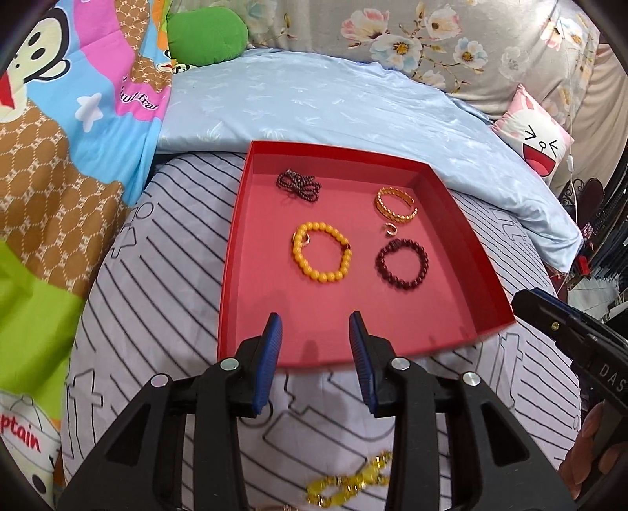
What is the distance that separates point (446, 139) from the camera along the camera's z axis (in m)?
0.436

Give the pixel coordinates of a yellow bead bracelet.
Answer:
[322,276]

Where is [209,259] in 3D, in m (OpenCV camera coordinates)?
(-0.096, 0.004, 0.207)

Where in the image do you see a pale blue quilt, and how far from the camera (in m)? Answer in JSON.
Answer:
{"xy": [314, 105], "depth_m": 0.380}

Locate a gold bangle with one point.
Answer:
[392,214]

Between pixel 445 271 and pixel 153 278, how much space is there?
0.984ft

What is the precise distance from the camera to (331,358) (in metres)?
0.174

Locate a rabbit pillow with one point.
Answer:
(541, 133)

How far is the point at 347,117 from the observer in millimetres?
372

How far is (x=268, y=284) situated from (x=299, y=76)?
1.922 feet

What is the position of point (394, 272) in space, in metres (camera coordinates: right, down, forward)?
(0.080, 0.017, 0.232)

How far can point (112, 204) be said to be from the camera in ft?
0.670

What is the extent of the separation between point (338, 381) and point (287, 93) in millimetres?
491

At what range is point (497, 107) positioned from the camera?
0.743 metres

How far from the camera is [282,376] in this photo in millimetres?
160

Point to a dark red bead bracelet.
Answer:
(400,281)

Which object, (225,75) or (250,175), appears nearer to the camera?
(250,175)

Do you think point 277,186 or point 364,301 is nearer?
point 364,301

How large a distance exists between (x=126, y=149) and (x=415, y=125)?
0.533 m

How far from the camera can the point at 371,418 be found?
149 millimetres

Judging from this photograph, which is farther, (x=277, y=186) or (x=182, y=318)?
(x=277, y=186)

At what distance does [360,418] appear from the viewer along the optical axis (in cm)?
14.8

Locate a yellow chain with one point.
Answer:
(353, 481)
